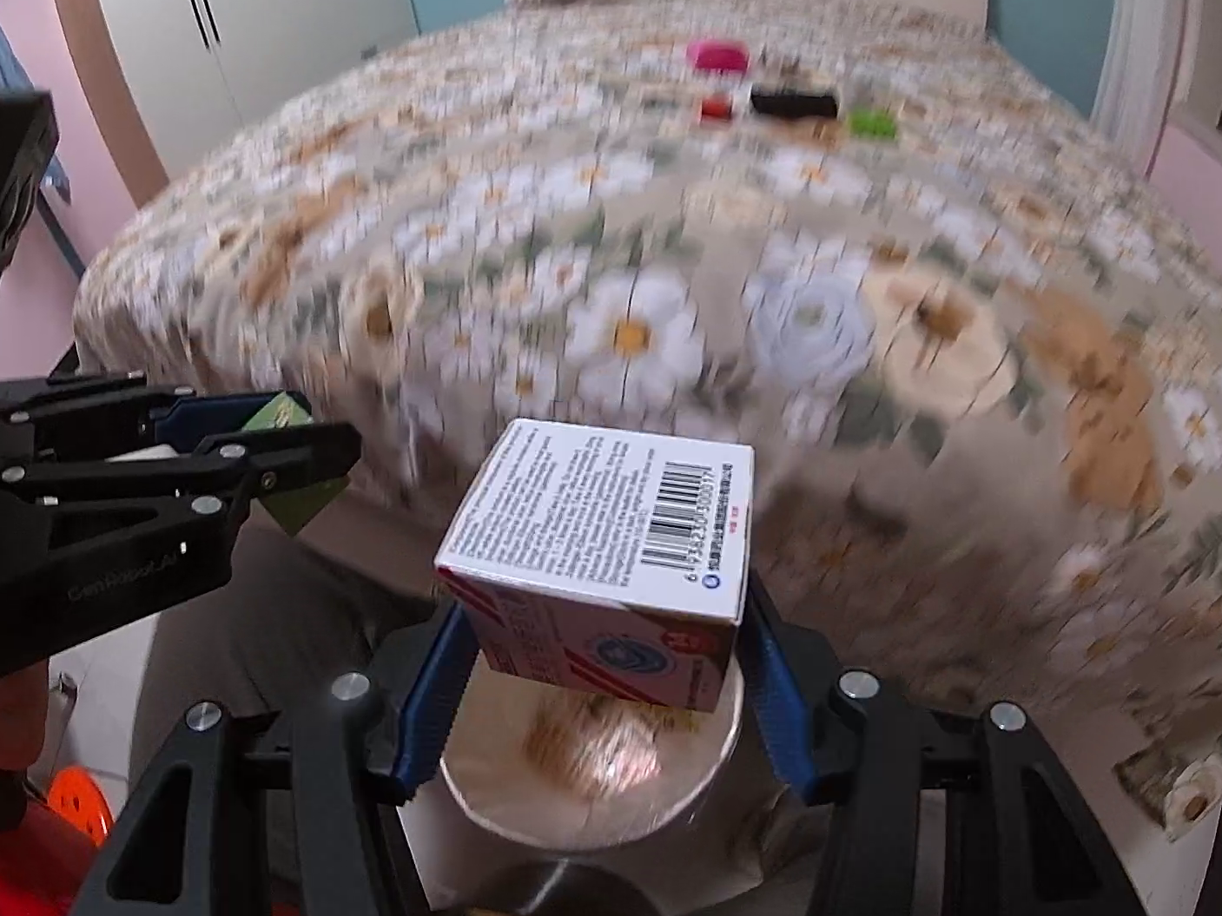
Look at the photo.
Would the carton seen at (604, 559) make it through a 39 mm-wide passage? Yes or no? No.
